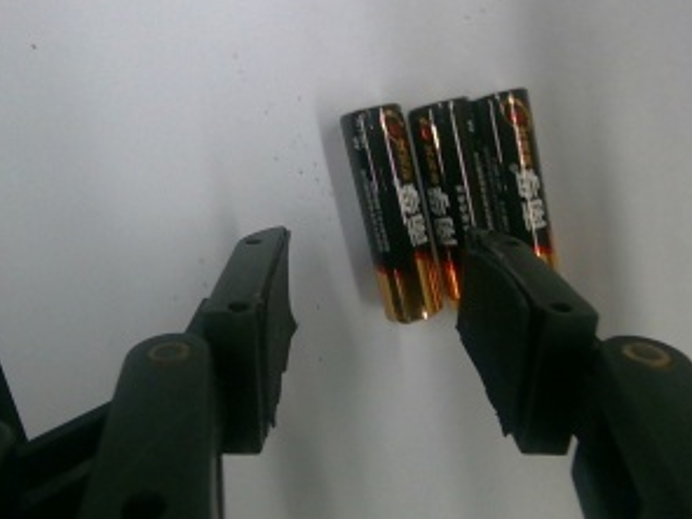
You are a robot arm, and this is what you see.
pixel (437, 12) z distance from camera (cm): 12.1
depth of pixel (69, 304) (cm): 11.9
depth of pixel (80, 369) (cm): 12.2
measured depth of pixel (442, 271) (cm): 12.2
